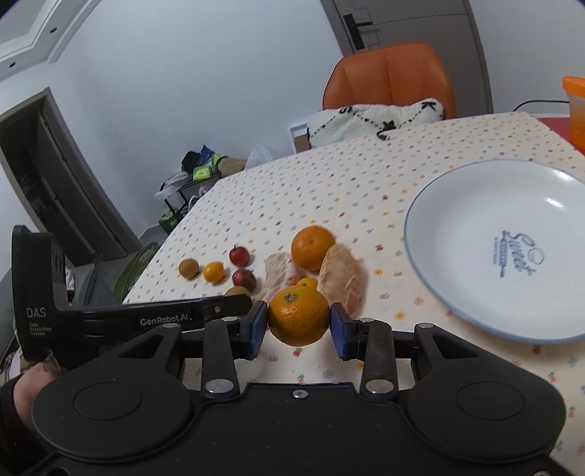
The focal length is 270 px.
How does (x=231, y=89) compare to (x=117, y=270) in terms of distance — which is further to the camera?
(x=117, y=270)

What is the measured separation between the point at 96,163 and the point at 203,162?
1.41 meters

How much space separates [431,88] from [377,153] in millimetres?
500

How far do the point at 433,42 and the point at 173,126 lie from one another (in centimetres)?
194.1

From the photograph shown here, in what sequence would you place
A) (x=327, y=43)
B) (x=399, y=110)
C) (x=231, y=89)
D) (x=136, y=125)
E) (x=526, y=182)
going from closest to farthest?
(x=526, y=182)
(x=399, y=110)
(x=327, y=43)
(x=231, y=89)
(x=136, y=125)

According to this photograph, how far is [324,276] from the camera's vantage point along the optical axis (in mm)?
209

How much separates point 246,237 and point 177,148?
199.3cm

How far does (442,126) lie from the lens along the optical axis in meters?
0.43

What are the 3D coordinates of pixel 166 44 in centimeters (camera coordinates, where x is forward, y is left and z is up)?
(140.4, 97.3, 142.2)

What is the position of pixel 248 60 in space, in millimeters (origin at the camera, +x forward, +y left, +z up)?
(1459, 343, 1171)

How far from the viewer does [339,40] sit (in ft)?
4.21

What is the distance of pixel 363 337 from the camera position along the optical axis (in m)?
0.10

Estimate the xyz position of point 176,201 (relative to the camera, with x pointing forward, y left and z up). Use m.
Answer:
(2.123, 1.052, 0.338)

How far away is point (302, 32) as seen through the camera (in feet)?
4.24

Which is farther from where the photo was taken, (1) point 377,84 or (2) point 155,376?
(1) point 377,84

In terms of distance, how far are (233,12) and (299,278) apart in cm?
183.5

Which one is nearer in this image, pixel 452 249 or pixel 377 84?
pixel 452 249

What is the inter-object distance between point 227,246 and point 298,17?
5.262 ft

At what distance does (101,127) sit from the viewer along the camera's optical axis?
191.2 cm

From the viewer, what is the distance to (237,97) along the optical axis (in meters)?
1.64

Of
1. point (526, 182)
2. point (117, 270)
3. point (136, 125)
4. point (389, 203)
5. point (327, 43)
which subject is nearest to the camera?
point (526, 182)

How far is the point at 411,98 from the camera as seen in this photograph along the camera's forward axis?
2.542ft

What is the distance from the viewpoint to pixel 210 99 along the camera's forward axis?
166.9cm
